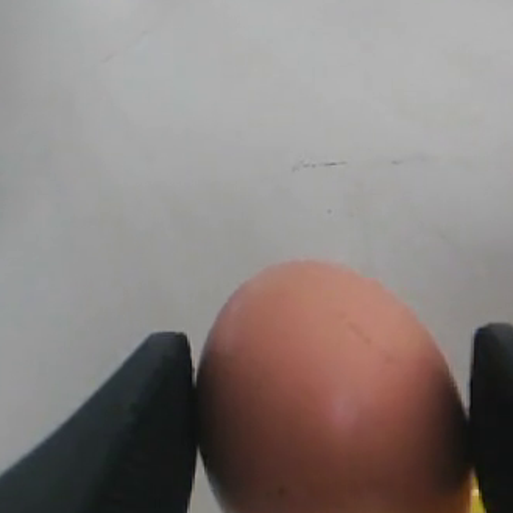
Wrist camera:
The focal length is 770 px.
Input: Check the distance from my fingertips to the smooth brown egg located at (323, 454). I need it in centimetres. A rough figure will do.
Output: ~2 centimeters
